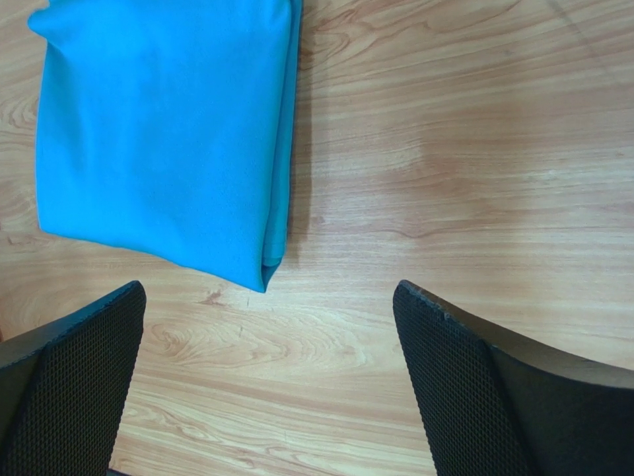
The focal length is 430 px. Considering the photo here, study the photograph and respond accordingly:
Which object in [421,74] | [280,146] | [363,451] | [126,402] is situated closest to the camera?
[421,74]

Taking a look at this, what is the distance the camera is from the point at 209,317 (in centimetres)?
32.9

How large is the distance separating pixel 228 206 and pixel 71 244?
8.08 inches

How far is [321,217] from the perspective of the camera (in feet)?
0.890

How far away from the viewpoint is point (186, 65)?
0.882ft

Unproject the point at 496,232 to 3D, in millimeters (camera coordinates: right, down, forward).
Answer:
(94, -3, 235)

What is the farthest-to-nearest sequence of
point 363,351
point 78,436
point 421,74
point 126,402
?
point 126,402 > point 363,351 > point 421,74 > point 78,436

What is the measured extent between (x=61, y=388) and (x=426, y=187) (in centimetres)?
20.3

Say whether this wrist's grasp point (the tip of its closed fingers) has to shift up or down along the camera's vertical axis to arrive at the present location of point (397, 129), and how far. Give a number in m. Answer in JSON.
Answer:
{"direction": "up", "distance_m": 0.077}

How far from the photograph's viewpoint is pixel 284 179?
260 mm

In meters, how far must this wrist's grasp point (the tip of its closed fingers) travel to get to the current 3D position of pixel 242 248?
0.124

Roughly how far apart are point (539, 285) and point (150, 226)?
0.792 feet

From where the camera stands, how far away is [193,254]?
282 mm

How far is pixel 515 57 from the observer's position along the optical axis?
8.36 inches

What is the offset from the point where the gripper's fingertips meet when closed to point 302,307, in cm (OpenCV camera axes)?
(0.5, 3.1, 14.5)

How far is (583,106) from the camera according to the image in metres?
0.208

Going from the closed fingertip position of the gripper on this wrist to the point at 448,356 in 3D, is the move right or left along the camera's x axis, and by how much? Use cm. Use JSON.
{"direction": "right", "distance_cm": 4.9}

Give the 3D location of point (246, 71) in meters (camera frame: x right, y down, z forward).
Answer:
(-0.044, -0.101, 0.255)

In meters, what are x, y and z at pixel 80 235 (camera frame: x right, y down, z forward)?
(-0.183, -0.002, 0.312)

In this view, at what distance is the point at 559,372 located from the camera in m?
0.076

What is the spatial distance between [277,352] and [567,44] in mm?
248

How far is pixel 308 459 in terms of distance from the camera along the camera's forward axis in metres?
0.325

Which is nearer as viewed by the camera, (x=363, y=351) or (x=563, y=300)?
(x=563, y=300)

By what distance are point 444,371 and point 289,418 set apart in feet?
0.790

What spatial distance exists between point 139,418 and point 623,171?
0.419 meters

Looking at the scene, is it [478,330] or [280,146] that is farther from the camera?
[280,146]

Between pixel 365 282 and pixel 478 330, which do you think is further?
pixel 365 282
